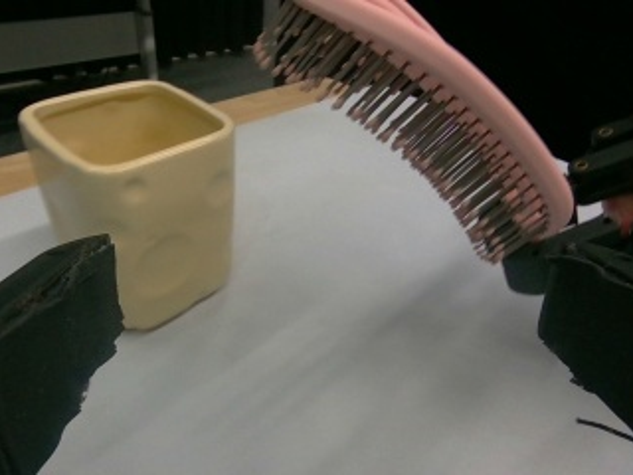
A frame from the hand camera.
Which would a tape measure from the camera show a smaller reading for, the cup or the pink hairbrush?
The pink hairbrush
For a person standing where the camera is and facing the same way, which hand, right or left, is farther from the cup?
Right
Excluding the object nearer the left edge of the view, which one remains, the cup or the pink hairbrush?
The pink hairbrush
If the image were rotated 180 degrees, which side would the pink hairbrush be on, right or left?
Left
